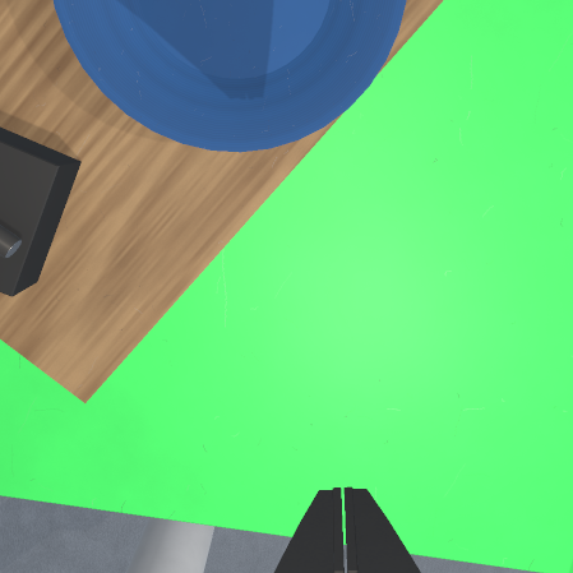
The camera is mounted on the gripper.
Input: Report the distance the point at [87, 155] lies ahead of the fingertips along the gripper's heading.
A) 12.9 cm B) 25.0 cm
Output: B
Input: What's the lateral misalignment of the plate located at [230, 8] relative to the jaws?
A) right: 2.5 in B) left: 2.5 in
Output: B
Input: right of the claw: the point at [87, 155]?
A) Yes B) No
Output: B
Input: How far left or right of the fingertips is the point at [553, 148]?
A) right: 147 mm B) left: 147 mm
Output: A
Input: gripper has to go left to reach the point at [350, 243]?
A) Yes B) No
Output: B
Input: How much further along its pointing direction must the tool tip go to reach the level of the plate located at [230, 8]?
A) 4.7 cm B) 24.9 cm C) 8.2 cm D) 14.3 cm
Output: B
